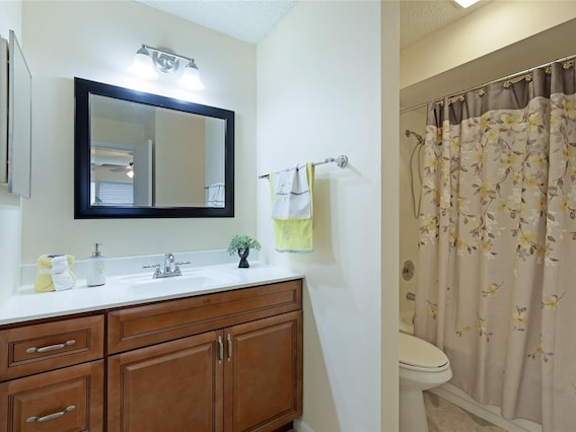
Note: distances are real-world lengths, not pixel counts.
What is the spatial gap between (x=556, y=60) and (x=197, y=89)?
2.11m

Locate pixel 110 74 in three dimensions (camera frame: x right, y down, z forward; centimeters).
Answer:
(-101, -80, 172)

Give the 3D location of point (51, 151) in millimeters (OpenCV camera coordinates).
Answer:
(-1222, -333, 1571)

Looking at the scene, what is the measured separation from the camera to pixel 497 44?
5.22 feet

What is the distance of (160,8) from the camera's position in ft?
6.12

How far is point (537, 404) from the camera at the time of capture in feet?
5.33

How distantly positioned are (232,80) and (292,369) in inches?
75.9

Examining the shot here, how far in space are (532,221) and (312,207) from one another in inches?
48.7

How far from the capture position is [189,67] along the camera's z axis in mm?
1883

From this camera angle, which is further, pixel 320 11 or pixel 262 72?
pixel 262 72

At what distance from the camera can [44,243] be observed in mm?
1550

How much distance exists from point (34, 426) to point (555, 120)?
2636 millimetres

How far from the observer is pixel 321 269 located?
1600 millimetres

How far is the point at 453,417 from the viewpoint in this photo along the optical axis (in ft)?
6.12

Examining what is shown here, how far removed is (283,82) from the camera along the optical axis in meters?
1.95

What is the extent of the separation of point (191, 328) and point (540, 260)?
6.14 feet

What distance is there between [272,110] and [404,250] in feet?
5.61

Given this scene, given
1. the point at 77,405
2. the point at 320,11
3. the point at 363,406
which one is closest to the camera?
the point at 77,405

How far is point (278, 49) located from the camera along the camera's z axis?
6.59ft

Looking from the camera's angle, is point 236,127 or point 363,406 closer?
point 363,406

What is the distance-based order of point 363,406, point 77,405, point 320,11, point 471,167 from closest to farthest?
point 77,405 < point 363,406 < point 320,11 < point 471,167

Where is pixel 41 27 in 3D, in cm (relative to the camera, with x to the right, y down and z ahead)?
(-126, -96, 156)

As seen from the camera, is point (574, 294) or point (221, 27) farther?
point (221, 27)
